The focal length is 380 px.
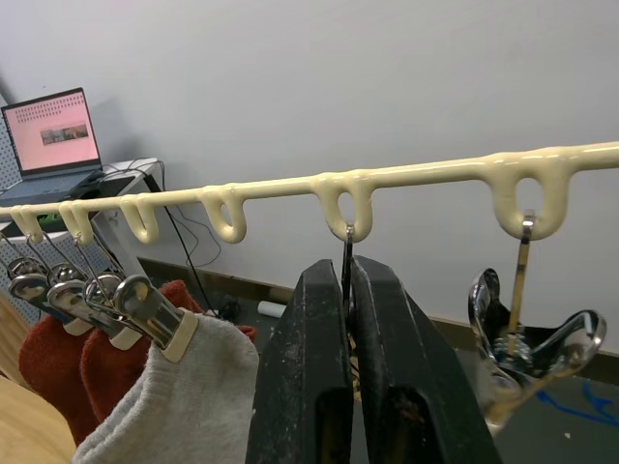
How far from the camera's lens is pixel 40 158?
110.0cm

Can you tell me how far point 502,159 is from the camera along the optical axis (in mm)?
97

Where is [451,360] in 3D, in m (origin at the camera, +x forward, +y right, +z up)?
(0.065, 0.025, -0.023)

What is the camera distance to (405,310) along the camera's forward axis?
73 millimetres

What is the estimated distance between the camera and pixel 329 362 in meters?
0.062

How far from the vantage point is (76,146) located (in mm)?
1069

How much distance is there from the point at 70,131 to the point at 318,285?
122.0 centimetres

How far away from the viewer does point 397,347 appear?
6.5 centimetres

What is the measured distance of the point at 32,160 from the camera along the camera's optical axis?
1109 millimetres

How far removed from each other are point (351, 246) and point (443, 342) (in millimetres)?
39

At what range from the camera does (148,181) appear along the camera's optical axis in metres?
1.026

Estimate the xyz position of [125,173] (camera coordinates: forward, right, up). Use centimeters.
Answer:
(101.1, -49.5, 14.9)

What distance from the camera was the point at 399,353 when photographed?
64 millimetres

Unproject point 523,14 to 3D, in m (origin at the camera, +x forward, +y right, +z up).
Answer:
(0.628, 0.363, 0.361)
